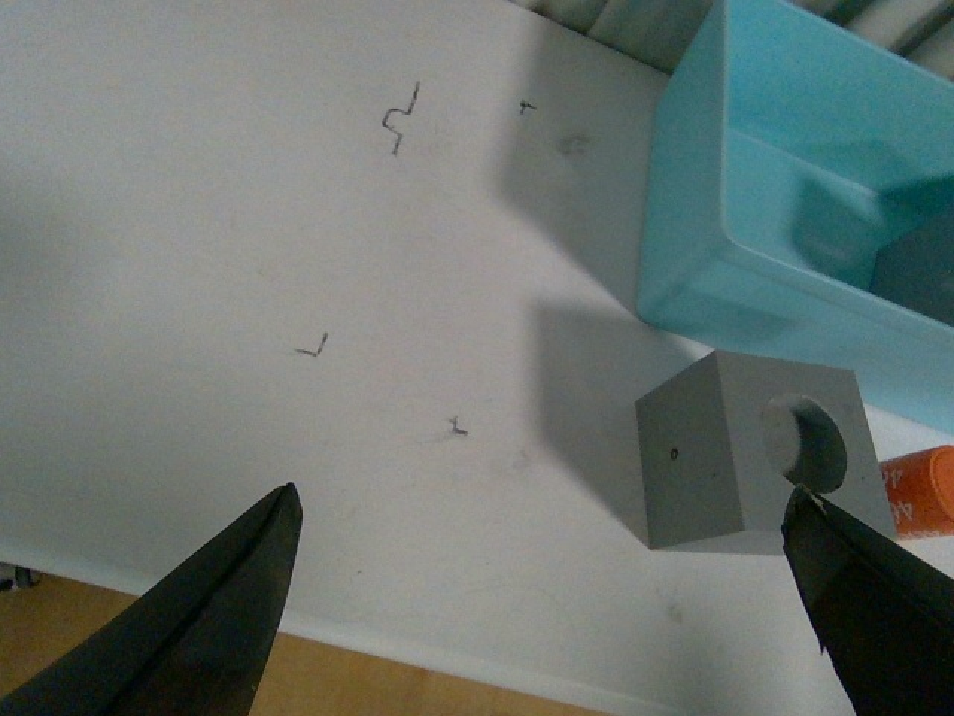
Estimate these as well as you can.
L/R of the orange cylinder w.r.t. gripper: Right
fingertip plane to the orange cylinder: 162 mm
